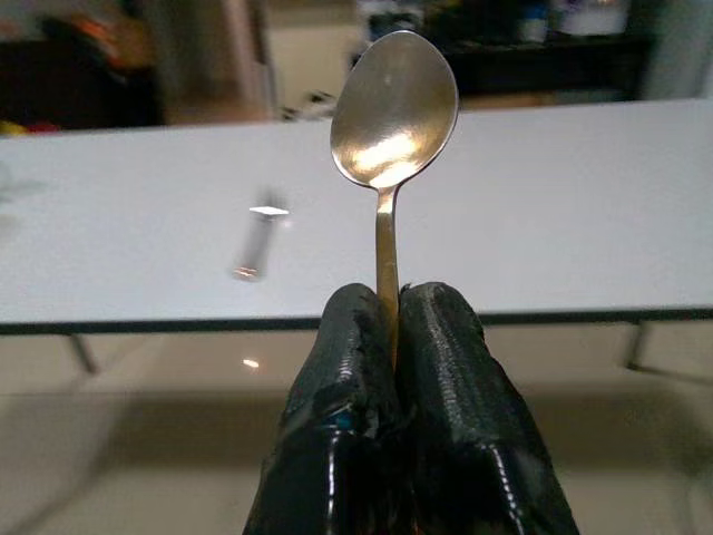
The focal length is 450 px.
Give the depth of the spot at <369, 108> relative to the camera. around 13.2 cm
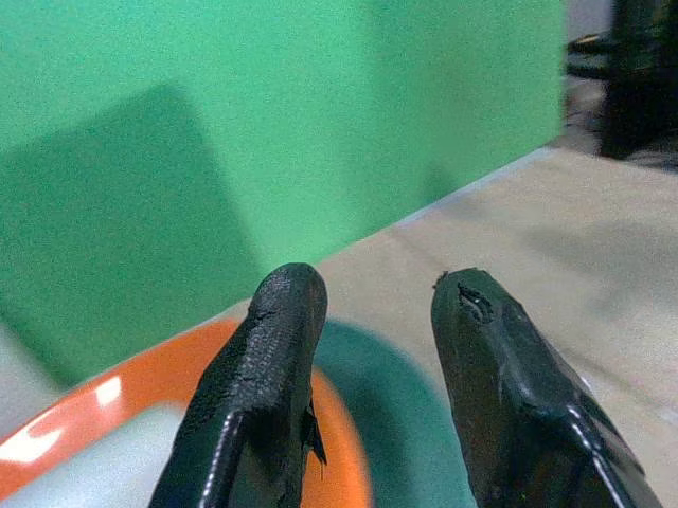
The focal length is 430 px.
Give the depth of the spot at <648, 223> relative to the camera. around 32.1 cm
